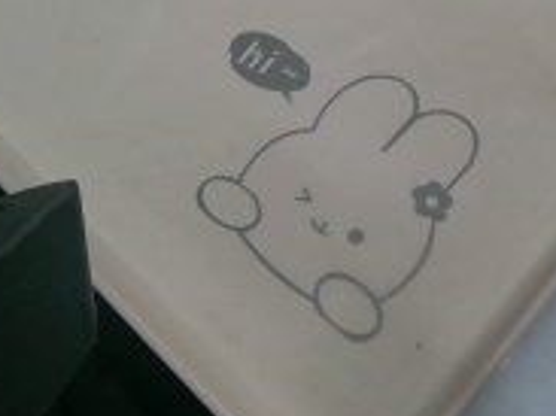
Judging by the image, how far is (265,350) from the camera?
17.8 centimetres

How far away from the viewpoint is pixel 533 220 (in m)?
0.176

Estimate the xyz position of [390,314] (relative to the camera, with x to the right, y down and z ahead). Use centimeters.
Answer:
(3.0, 2.8, 17.4)

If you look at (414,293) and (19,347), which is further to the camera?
(414,293)

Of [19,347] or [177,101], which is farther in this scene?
[177,101]

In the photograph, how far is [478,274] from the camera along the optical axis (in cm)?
17.4

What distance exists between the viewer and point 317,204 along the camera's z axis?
192 millimetres

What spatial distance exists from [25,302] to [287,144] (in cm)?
13.1

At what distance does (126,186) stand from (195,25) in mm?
63

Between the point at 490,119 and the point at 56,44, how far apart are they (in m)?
0.151

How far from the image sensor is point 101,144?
0.216 meters

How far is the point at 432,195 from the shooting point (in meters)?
0.185

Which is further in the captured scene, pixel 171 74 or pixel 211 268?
pixel 171 74

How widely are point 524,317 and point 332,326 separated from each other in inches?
1.94

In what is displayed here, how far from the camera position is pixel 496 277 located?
6.78 inches

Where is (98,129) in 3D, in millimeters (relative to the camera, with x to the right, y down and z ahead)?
(-57, -26, 218)

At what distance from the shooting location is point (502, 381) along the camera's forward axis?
163mm

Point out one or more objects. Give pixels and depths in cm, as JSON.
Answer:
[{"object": "rabbit drawing", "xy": [344, 201], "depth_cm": 19.0}]
